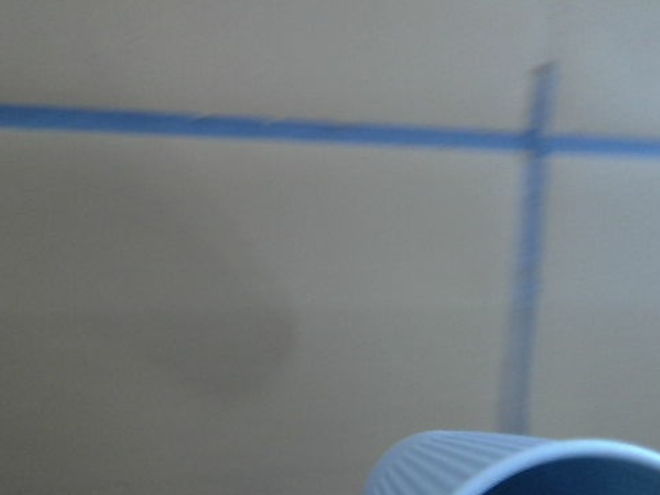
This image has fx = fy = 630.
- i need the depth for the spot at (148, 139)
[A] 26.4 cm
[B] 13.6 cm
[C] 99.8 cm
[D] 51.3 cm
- A
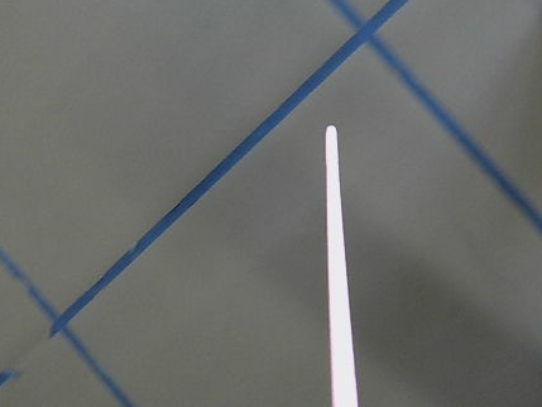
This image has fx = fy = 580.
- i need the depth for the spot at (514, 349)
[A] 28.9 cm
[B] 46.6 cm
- B
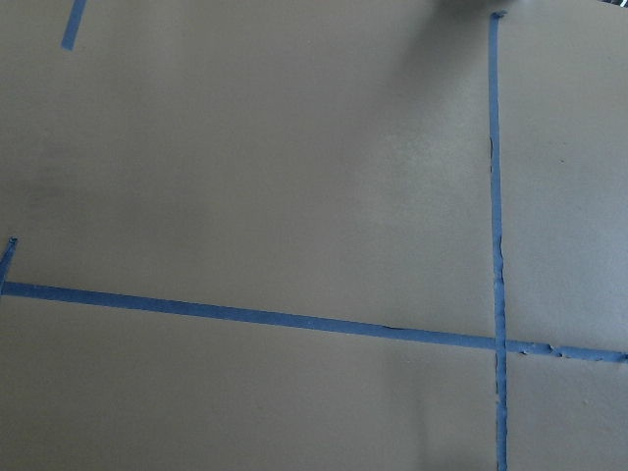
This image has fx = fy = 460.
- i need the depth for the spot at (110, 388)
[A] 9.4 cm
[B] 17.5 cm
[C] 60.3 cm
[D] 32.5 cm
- D
